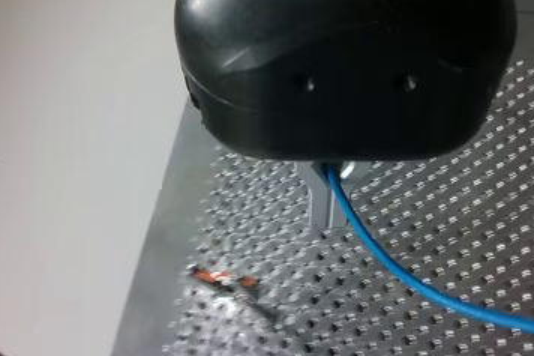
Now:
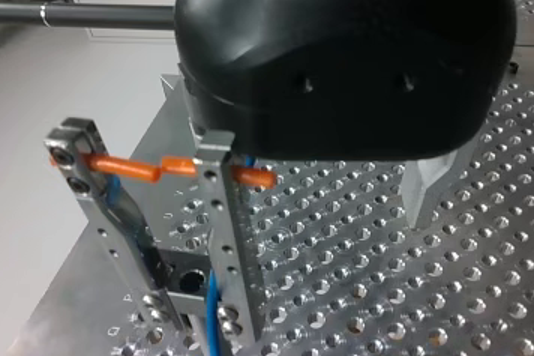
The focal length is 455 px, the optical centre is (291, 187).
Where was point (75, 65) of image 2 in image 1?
out of view
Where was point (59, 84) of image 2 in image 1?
out of view
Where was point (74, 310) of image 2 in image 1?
[163, 246]
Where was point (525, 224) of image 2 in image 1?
[433, 188]
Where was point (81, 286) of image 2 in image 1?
[164, 231]
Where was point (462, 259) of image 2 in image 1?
[388, 213]
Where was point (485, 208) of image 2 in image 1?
[411, 175]
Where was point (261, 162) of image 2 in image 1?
hidden
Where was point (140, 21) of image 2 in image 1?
out of view
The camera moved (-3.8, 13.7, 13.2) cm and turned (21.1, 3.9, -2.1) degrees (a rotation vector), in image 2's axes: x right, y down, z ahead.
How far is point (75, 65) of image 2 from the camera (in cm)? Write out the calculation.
Match in image 1: out of view, so can't triangulate
Estimated depth: about 183.7 cm
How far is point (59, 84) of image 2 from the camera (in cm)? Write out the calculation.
Match in image 1: out of view, so can't triangulate
Estimated depth: about 174.7 cm
